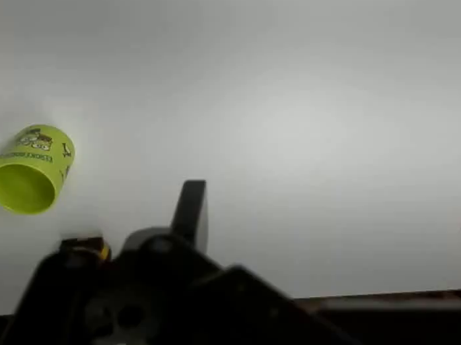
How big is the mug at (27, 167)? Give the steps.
Physical span ≈ 12.5 cm
Edge pixels: (0, 205), (57, 128)
Apparent span = √((57 - 0)² + (205 - 128)²) = 96 px
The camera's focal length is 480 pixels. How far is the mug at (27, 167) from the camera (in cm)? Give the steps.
Depth = focal length × physical span / apparent span = 480 × 12.5 / 96 = 62.5 cm
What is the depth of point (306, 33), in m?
0.629
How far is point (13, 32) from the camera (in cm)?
61.0
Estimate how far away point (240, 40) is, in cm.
63.0
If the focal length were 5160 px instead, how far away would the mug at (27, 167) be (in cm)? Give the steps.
Depth = focal length × physical span / apparent span = 5160 × 12.5 / 96 = 671.9 cm
